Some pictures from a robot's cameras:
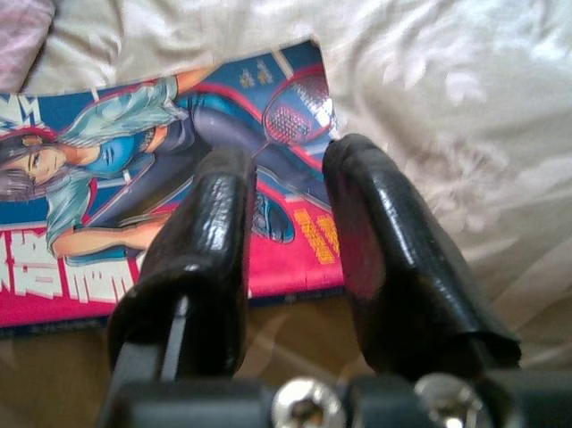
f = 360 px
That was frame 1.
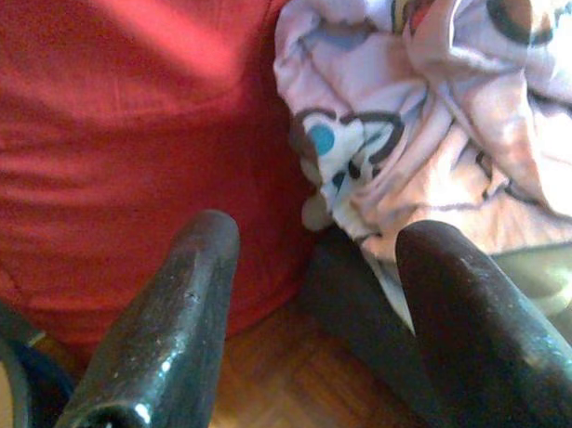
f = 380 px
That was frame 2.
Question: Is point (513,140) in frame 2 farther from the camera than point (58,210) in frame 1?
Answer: Yes

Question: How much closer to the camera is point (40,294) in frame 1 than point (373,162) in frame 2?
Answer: 0.161 meters

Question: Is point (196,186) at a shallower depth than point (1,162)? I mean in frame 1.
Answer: Yes

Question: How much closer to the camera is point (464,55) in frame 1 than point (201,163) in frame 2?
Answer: 0.100 meters

